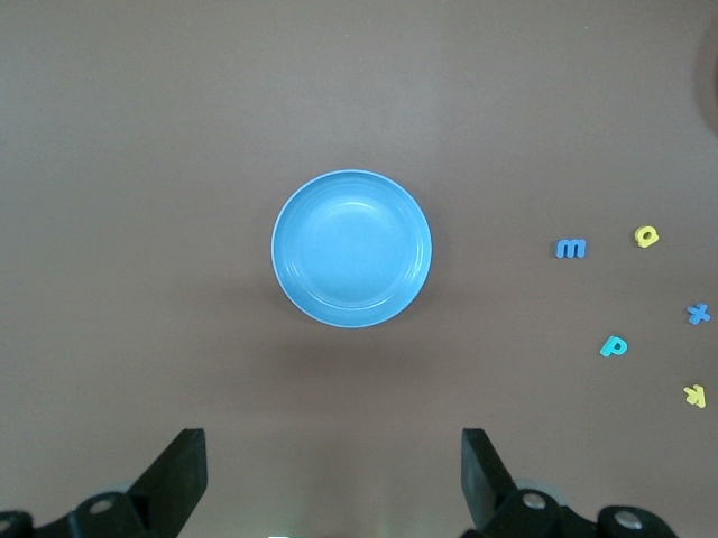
In the gripper's forward direction, the gap from the tips to the blue plate at [352, 238] measures 39.2 centimetres.
The vertical component of the blue plate at [352, 238]'s offset from the gripper axis, in the wrist image, is 7.3 centimetres up.
